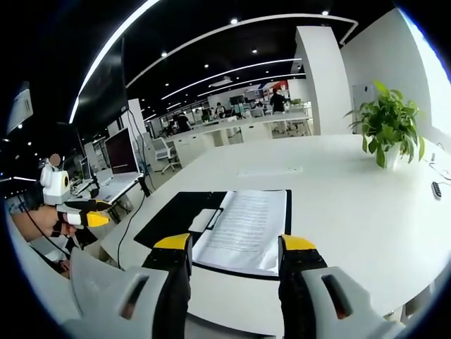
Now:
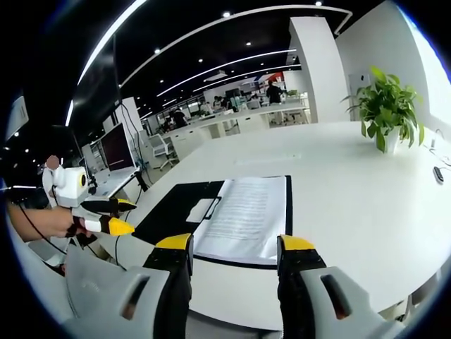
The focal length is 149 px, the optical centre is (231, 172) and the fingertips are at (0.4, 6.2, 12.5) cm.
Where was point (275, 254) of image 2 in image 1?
[273, 266]
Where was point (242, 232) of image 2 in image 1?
[243, 243]
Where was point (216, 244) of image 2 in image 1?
[218, 254]
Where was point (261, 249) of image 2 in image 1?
[260, 261]
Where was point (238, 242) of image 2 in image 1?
[239, 253]
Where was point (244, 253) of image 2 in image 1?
[244, 264]
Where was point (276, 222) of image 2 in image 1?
[275, 235]
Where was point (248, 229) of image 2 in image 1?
[248, 242]
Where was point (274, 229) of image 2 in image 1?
[273, 243]
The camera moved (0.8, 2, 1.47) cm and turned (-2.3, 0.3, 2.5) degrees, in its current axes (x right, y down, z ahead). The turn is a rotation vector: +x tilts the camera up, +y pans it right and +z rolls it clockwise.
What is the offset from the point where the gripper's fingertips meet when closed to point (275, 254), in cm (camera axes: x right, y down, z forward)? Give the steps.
In image 1: (273, 266)
Lens distortion: too large to triangulate
Depth by eye ≈ 23.3 cm
Right of the camera ≈ 8.0 cm
Down from the camera ≈ 14.7 cm
From the fingertips = (right, down, depth) - fingertips = (8.0, 14.7, 23.3) - (0.4, 6.2, 12.5) = (7.6, 8.5, 10.8) cm
Between the fingers? no
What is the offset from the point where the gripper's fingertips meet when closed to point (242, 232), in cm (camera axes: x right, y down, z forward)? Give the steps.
In image 1: (243, 243)
Lens distortion: small
Corrected for the turn = (243, 243) rotated by (2.3, -0.3, -2.5) degrees = (245, 235)
Disparity in x = 245 - 242 = 3 px, too small to triangulate
Depth by eye ≈ 30.7 cm
Right of the camera ≈ 2.5 cm
Down from the camera ≈ 12.9 cm
From the fingertips = (right, down, depth) - fingertips = (2.5, 12.9, 30.7) - (0.4, 6.2, 12.5) = (2.1, 6.7, 18.2) cm
Between the fingers? no
